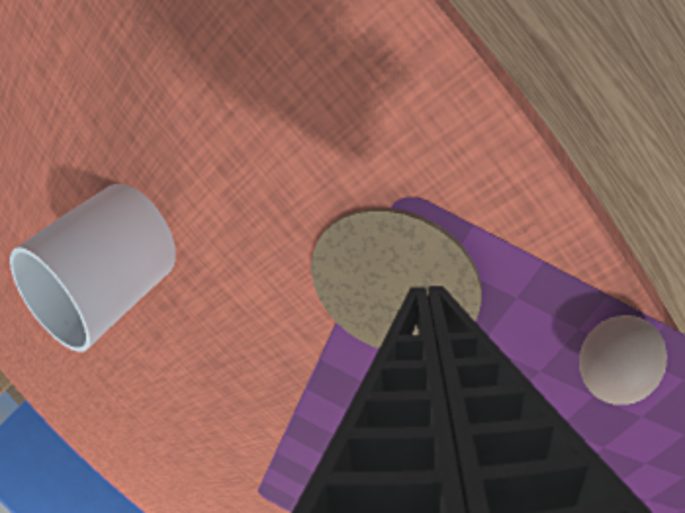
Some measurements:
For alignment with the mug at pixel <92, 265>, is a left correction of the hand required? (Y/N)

Y

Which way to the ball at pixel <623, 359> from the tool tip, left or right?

The ball at pixel <623, 359> lies to the gripper's right.

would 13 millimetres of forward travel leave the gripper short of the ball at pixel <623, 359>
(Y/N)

Y

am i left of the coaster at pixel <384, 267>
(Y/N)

N

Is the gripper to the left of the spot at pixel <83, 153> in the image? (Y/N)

N

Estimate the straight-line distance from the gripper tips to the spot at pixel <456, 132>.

The Euclidean distance from the gripper fingertips to the spot at pixel <456, 132> is 89 millimetres.

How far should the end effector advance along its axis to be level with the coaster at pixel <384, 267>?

The along-axis distance from the fingertips to the coaster at pixel <384, 267> works out to 96 millimetres.

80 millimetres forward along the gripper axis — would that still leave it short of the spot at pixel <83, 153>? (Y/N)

Y

